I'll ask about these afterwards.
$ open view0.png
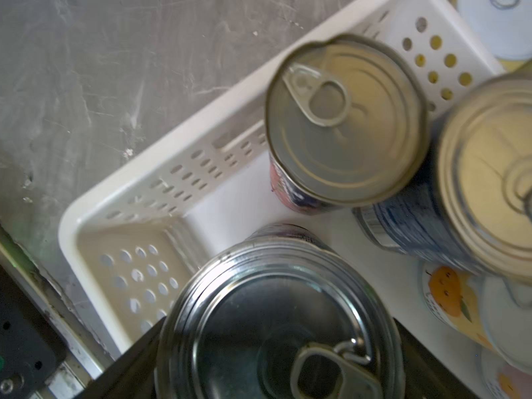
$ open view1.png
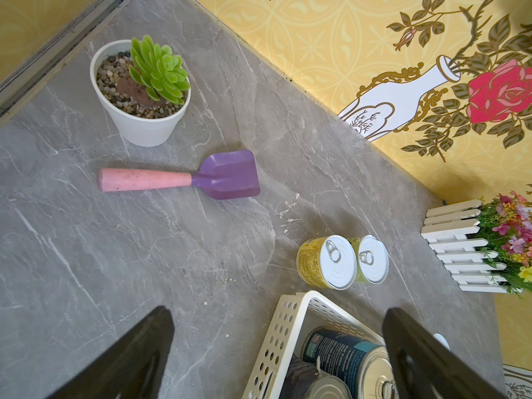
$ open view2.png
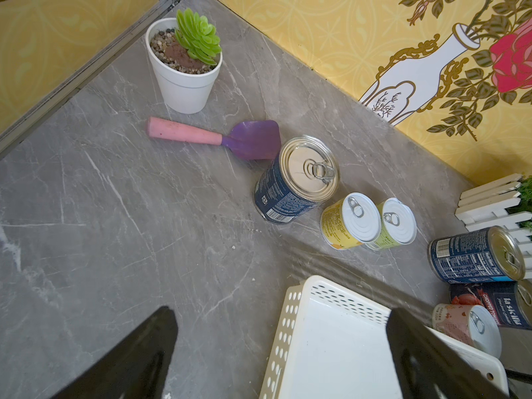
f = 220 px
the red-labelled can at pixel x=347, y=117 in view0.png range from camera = 0.10m
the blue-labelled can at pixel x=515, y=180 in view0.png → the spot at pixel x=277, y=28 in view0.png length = 0.22m
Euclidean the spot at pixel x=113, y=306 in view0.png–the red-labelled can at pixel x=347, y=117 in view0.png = 0.15m
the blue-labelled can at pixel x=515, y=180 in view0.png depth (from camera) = 0.09m
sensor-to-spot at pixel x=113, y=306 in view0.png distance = 0.12m
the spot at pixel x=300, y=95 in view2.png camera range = 0.47m
